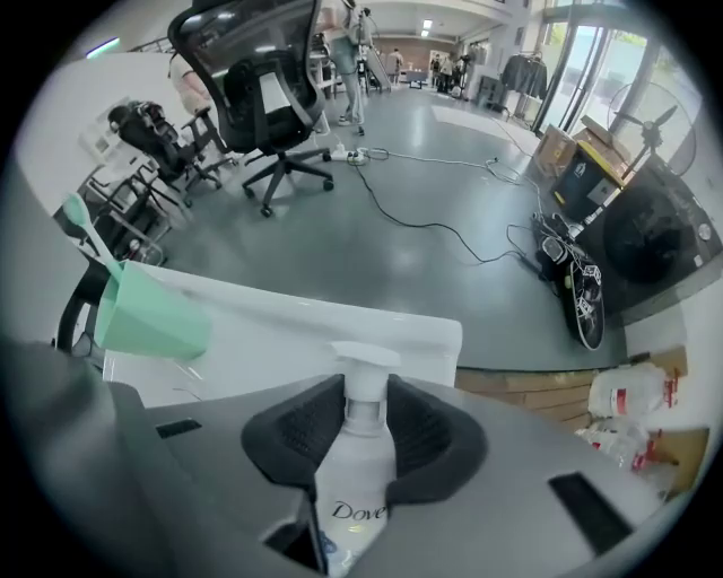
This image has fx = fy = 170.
Estimate the distance between the camera and the surface at (419, 191). [millimeters] Don't use digits.
=> nine hundred ten millimetres
Estimate the distance between the camera and the surface at (455, 146). [millimeters] Don't use digits.
=> one thousand one hundred eighty-four millimetres
Estimate the distance between the camera and the surface at (253, 247). [millimeters] Don't use digits.
=> seven hundred ninety-six millimetres
Estimate the distance between the camera and the surface at (360, 196). [millimeters] Don't use digits.
=> eight hundred ninety-eight millimetres
Estimate the distance between the camera and the surface at (493, 254). [millimeters] Don't use digits.
=> seven hundred thirty-three millimetres
Estimate the distance between the camera and the surface at (393, 271). [millimeters] Don't use digits.
=> seven hundred nine millimetres
Give me the depth of the surface at (479, 272). [millimeters] Don't use digits.
=> six hundred ninety-seven millimetres
